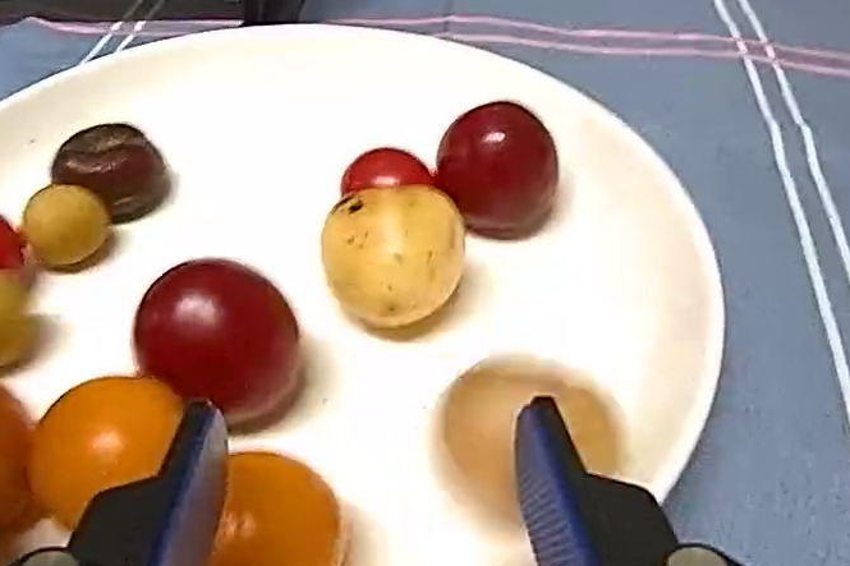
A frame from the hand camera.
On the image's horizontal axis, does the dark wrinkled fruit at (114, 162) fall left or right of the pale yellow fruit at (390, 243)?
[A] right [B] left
B
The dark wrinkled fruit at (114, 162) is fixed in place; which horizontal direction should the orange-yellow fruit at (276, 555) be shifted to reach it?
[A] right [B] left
B
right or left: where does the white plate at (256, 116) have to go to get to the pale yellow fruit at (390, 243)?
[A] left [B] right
B
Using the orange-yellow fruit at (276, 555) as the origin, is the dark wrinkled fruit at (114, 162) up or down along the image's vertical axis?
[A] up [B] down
A
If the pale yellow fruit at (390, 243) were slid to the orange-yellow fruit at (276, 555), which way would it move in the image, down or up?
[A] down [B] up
A
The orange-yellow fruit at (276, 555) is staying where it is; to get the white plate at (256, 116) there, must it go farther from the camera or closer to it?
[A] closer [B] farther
A
